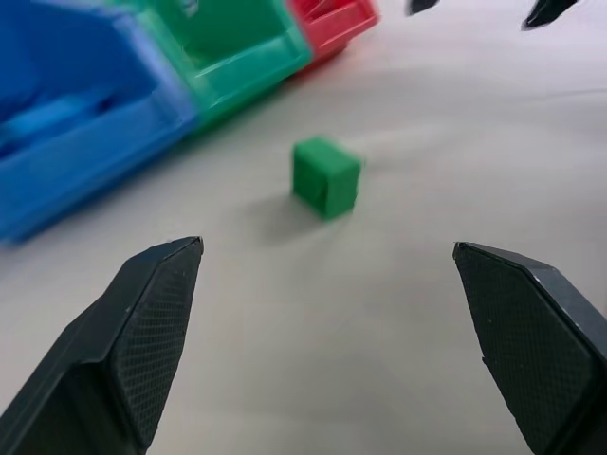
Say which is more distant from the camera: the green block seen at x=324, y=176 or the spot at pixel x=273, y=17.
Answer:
The spot at pixel x=273, y=17 is deeper.
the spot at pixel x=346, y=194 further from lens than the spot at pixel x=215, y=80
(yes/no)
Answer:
no
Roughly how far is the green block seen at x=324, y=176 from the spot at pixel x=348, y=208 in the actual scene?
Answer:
It comes to 2.5 centimeters.
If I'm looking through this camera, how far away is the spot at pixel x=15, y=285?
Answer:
The spot at pixel x=15, y=285 sits about 16.0 centimeters away.
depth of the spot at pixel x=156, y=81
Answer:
18.1 centimeters.
